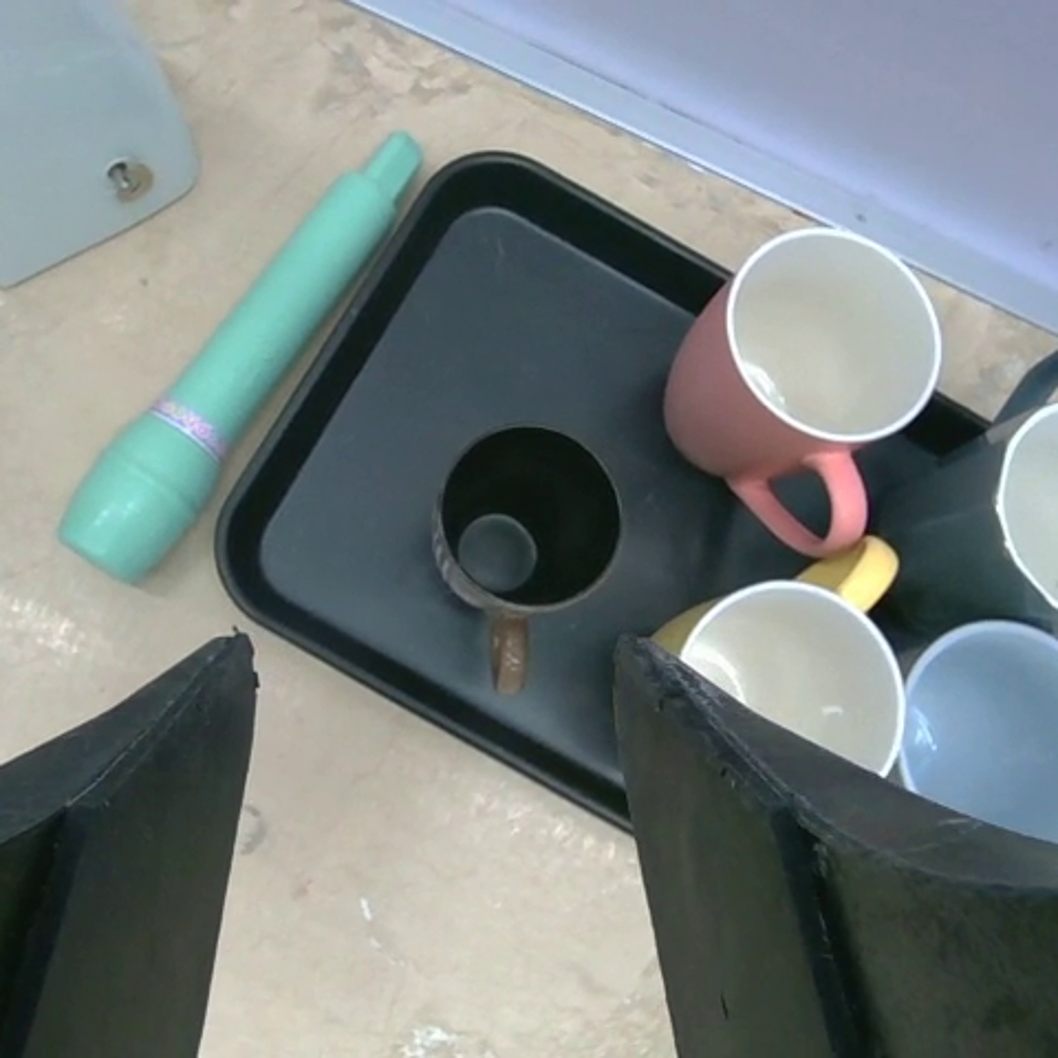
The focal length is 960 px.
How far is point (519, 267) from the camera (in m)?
0.45
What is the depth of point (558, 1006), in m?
0.39
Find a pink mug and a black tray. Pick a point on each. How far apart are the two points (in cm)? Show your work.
Pink mug: pixel (810, 358), depth ~ 41.1 cm
Black tray: pixel (523, 307), depth ~ 44.3 cm
Gap in the image plane ~ 12.4 cm
Depth gap = 44.3 - 41.1 = 3.2 cm
Distance = sqrt(gap in the image plane**2 + depth gap**2) = sqrt(12.4**2 + 3.2**2) = 12.8 cm
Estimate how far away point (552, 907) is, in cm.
39.6
